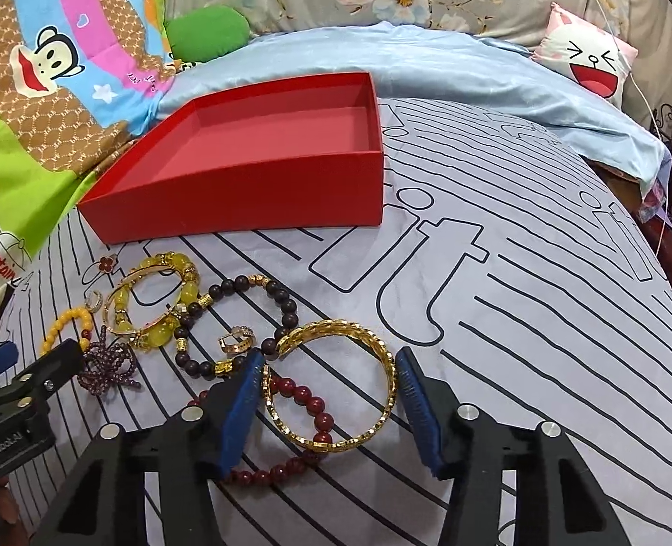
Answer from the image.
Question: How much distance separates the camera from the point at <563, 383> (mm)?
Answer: about 103 millimeters

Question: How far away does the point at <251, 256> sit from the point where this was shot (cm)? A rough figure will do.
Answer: about 17 centimeters

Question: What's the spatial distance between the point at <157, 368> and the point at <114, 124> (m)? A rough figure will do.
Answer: about 0.51 meters

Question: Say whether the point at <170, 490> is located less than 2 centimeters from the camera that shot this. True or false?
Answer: false

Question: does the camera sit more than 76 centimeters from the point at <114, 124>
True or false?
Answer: false

